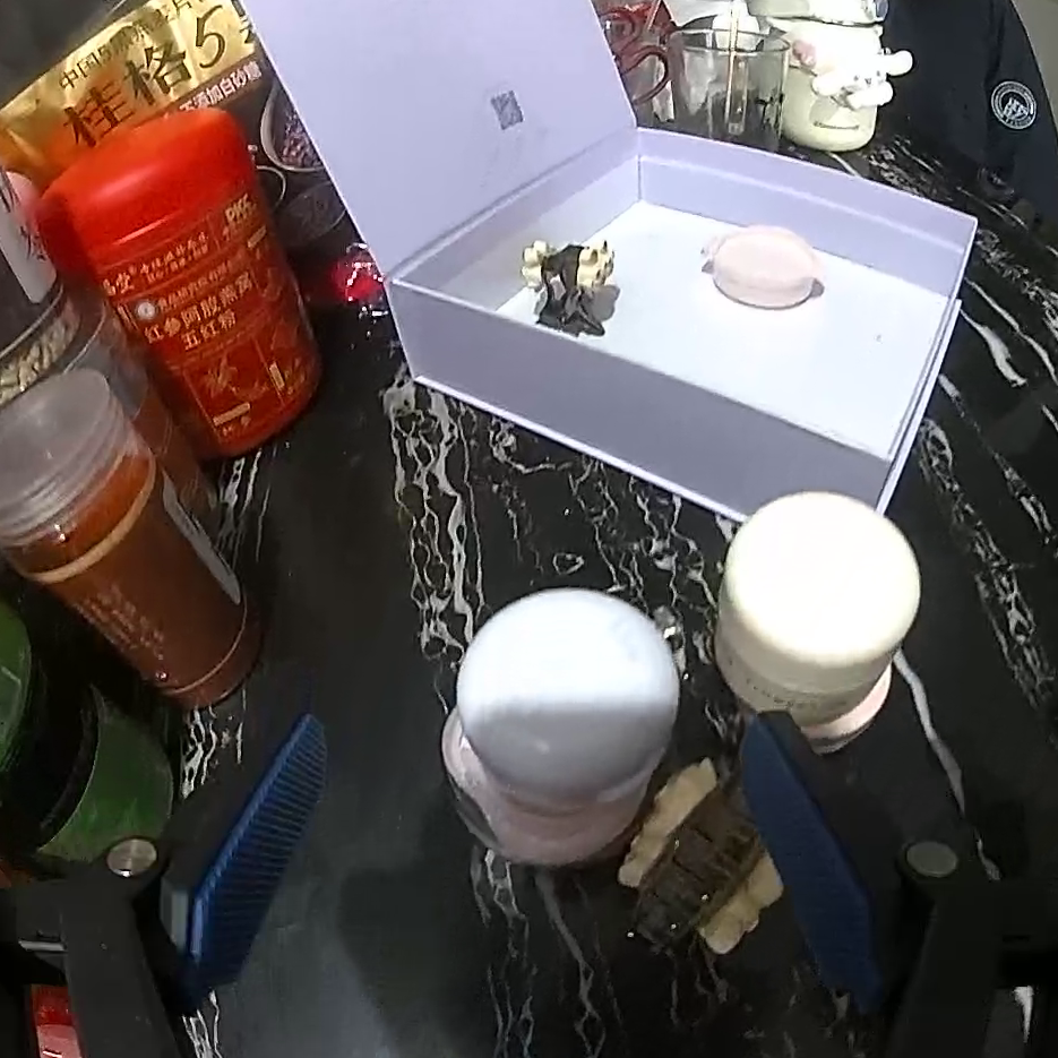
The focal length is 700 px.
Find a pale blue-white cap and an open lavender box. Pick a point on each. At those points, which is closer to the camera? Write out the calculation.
Pale blue-white cap: pixel (564, 707), depth ≈ 14.2 cm
Open lavender box: pixel (671, 436), depth ≈ 25.6 cm
Depths: 14.2 < 25.6
Closer to the camera: pale blue-white cap
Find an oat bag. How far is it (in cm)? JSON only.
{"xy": [151, 85], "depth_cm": 25.0}
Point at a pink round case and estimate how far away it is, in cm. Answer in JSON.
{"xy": [764, 266], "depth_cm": 33.2}
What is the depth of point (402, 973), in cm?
17.3
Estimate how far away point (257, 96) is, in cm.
27.9
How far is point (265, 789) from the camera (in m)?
0.089
